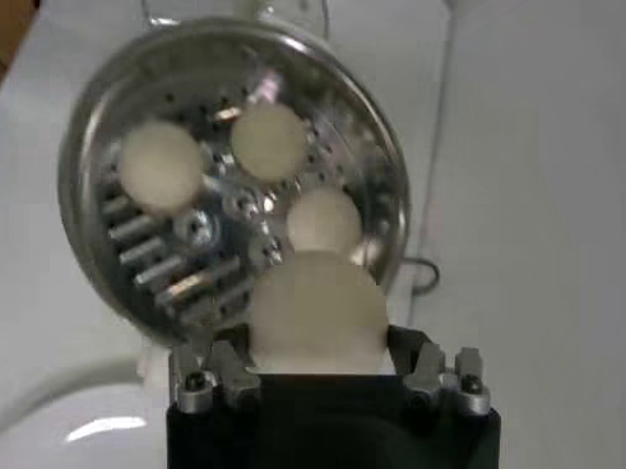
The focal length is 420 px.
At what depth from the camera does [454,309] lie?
0.562m

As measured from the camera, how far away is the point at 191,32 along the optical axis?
36.0 cm

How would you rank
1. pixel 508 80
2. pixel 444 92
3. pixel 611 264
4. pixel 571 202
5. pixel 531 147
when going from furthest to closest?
pixel 444 92
pixel 508 80
pixel 531 147
pixel 571 202
pixel 611 264

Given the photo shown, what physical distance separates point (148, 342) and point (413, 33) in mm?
678

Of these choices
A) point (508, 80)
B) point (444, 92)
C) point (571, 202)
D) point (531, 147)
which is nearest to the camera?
point (571, 202)

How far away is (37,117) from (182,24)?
10.43 inches

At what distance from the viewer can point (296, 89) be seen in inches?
16.69

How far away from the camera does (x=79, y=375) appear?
449mm

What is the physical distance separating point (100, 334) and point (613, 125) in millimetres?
582

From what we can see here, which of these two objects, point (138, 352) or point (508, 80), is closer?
point (138, 352)

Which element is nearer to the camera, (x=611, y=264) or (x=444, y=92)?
(x=611, y=264)

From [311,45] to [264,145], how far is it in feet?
0.345

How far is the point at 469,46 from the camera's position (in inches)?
28.21

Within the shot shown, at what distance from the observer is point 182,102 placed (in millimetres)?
402

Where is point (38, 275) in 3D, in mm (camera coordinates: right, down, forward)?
(-306, 46, 458)

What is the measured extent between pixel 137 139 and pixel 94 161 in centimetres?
3.9

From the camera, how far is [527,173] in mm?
513

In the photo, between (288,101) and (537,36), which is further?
(537,36)

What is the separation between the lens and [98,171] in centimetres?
34.0

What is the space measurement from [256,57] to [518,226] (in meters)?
0.349

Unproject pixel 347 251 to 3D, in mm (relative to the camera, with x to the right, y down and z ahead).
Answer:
(32, 16, 400)

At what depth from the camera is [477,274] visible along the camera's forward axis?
543 millimetres

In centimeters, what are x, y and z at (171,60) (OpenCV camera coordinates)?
(-12.6, -15.4, 37.1)
